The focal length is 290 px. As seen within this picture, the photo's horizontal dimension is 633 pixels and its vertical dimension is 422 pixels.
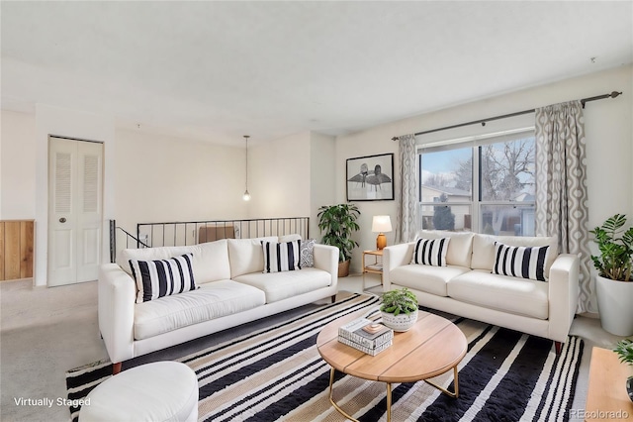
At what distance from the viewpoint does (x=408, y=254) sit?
3791 mm

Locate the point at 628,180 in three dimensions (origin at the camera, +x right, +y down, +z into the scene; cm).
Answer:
(312, -30, 293)

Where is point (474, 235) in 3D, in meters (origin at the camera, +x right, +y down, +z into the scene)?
(1.88, 0.29, 3.50)

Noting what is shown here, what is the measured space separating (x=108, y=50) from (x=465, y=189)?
173 inches

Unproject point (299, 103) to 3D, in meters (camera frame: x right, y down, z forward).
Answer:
(-0.23, -1.44, 3.93)

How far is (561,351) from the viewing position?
238 centimetres

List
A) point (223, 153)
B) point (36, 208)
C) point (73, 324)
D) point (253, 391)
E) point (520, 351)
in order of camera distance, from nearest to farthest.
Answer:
point (253, 391)
point (520, 351)
point (73, 324)
point (36, 208)
point (223, 153)

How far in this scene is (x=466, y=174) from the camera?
4188 millimetres

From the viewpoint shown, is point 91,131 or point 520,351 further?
point 91,131

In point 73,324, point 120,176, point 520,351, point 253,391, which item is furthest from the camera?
point 120,176

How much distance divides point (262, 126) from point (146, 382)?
4360 mm

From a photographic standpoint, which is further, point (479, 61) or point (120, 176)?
point (120, 176)

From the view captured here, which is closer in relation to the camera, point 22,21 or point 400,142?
point 22,21

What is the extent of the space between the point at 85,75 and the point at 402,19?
3.20 metres

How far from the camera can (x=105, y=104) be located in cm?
401

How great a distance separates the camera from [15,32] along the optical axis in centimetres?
231

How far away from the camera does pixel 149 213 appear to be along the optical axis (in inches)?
221

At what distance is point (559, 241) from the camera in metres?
3.24

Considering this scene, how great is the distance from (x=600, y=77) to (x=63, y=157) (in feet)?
22.5

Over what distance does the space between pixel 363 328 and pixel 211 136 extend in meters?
5.12

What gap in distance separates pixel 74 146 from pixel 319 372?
4.82m

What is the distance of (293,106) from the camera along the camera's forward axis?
405cm

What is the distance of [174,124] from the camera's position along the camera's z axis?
4961 mm
